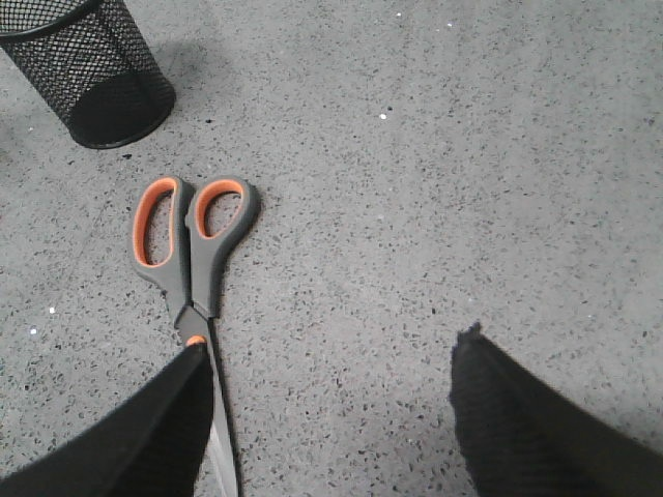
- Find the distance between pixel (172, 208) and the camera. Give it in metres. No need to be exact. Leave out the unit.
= 0.31
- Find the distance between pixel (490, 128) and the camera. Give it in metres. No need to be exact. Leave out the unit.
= 0.32
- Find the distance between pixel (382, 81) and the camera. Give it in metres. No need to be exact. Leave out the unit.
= 0.36
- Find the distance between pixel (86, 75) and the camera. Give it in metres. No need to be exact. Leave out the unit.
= 0.33
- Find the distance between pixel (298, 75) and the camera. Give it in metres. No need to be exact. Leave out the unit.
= 0.38
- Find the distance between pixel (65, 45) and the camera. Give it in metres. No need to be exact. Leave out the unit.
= 0.31
